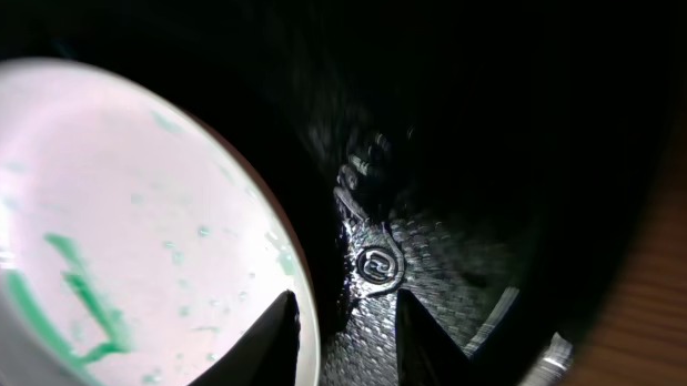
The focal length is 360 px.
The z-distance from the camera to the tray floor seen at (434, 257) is 5 in.
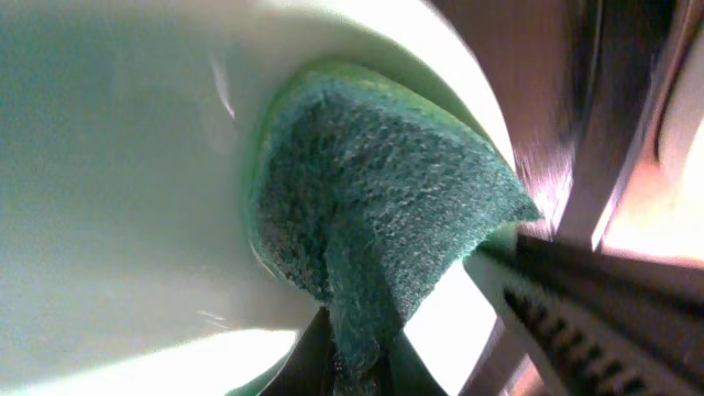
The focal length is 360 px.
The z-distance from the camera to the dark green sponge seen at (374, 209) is 3 in.
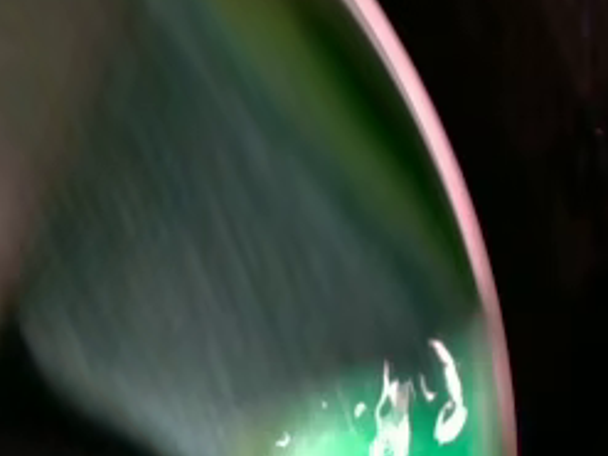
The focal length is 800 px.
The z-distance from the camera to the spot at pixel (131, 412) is 5 in.
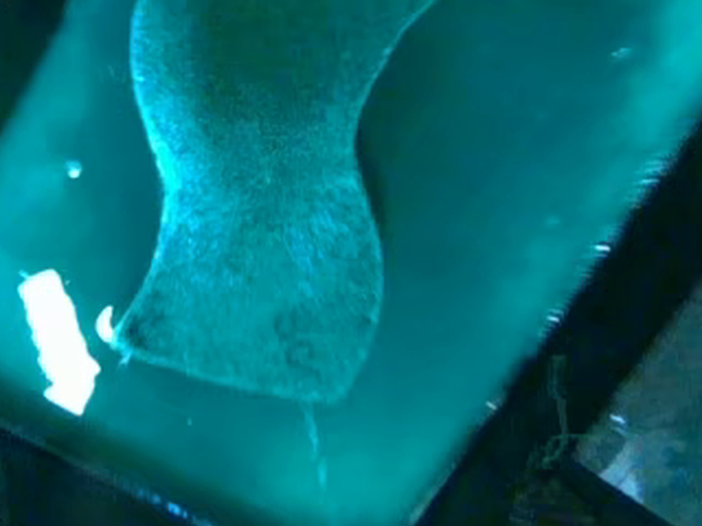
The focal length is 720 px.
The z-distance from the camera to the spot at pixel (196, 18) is 7 in.
